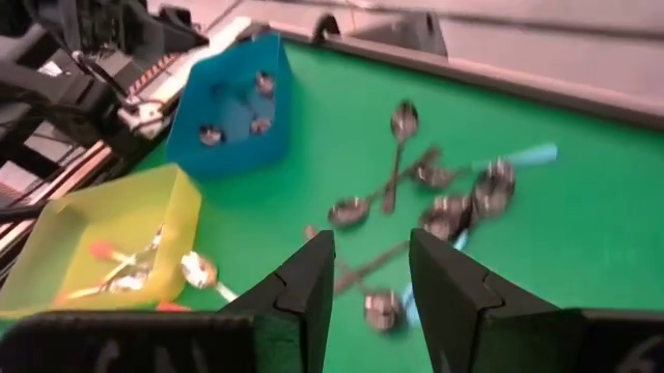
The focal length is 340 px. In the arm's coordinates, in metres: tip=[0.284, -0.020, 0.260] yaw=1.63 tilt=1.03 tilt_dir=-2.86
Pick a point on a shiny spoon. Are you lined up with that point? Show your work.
Shiny spoon: pixel (199, 269)
Spot straight below the gripper: (446, 366)
Offset right in the picture ~ -0.285 m
Offset up in the picture ~ 0.123 m
Picture right, in the arm's axes = (cos(yaw), sin(yaw)) = (cos(1.63), sin(1.63)) = (-0.059, 0.998)
Picture up, in the arm's axes = (-sin(yaw), cos(yaw)) = (-0.998, -0.059)
Move = offset right * picture right + offset up * picture up = -0.285 * (-0.059, 0.998) + 0.123 * (-0.998, -0.059) = (-0.106, -0.292) m
New position = tip + move = (0.284, -0.020) + (-0.106, -0.292) = (0.178, -0.312) m
Distance to move = sqrt((-0.106)**2 + (-0.292)**2) = 0.311 m
Lined up (within 0.02 m)? 0.311 >= 0.02, so no
